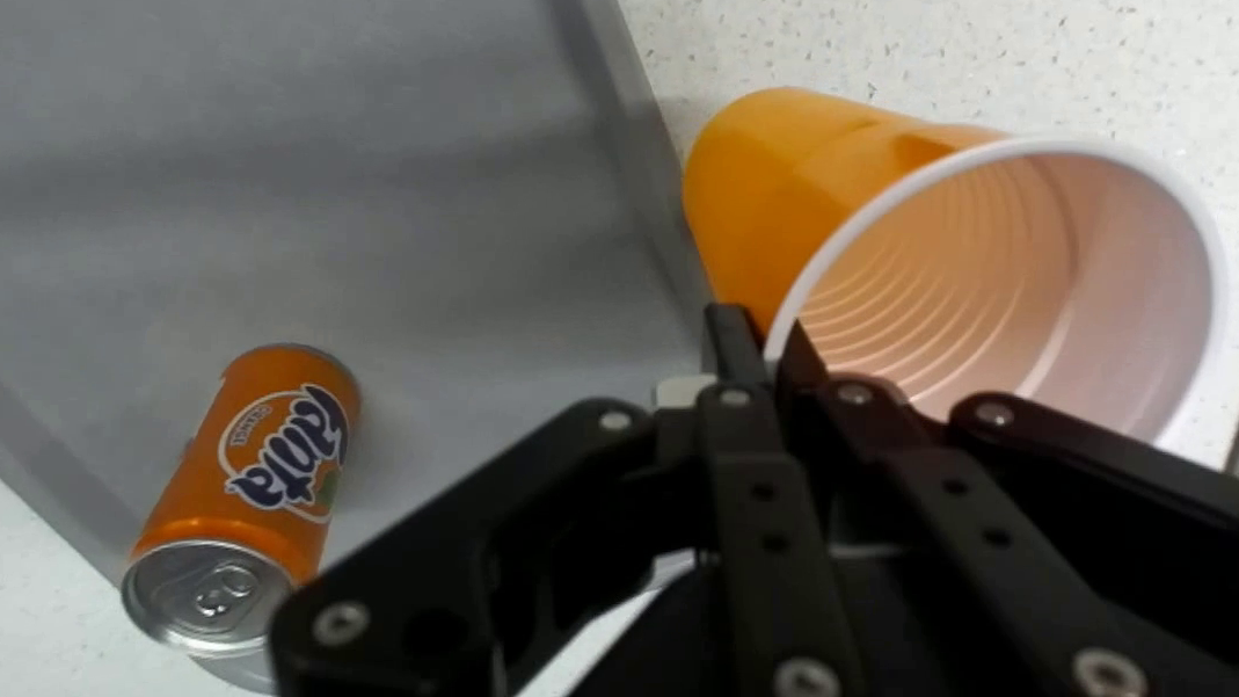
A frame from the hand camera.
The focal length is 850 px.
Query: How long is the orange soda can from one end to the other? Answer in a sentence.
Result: Lengthwise, the orange soda can comes in at around 11.5 cm.
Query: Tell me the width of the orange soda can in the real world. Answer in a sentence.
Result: Measured across, the orange soda can comes to 5.5 cm.
